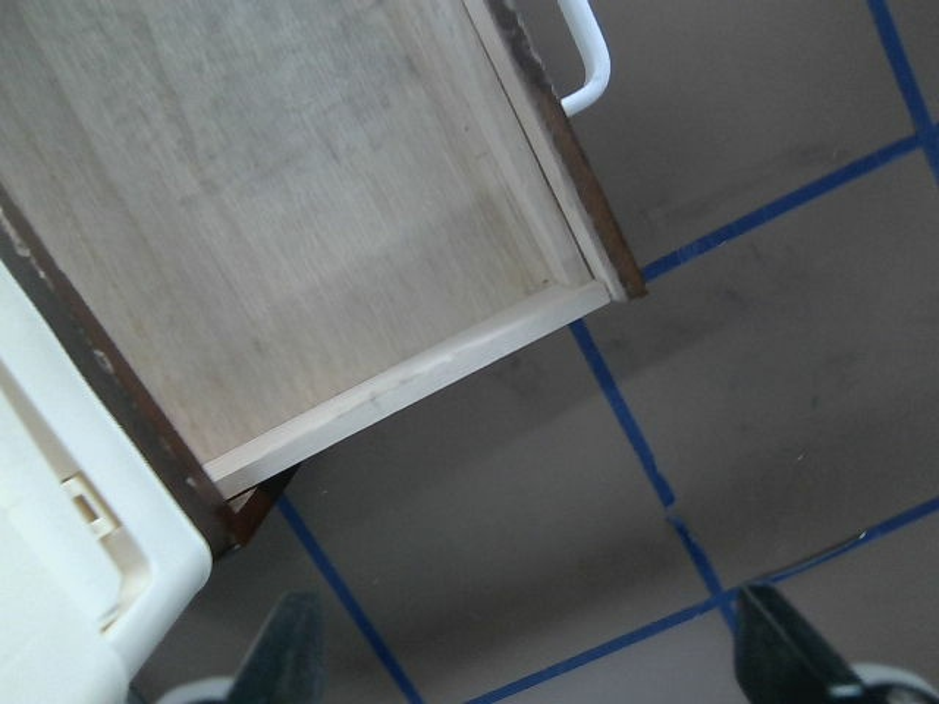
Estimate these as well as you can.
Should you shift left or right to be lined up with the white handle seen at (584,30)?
Right for the white handle seen at (584,30).

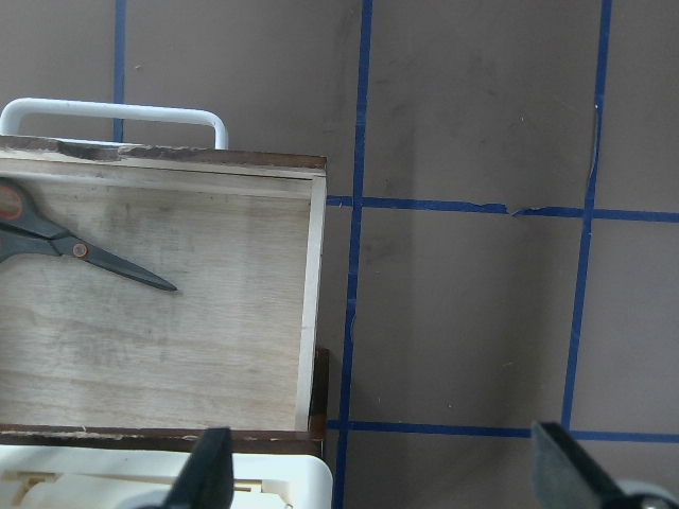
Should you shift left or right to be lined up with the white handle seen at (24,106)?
Left for the white handle seen at (24,106).

